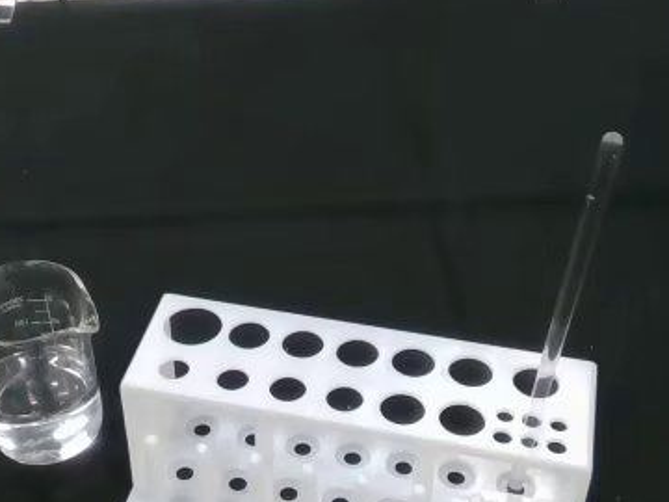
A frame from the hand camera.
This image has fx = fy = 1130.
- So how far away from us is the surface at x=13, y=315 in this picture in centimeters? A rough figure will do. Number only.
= 63
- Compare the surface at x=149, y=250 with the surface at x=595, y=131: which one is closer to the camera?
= surface at x=149, y=250
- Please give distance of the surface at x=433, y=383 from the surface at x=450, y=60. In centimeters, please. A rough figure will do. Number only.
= 47
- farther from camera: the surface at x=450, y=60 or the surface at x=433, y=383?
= surface at x=450, y=60
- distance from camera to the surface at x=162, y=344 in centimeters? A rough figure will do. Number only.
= 58
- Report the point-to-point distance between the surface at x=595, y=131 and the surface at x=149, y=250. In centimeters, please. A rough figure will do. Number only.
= 36
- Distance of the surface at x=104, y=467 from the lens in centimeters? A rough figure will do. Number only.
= 63
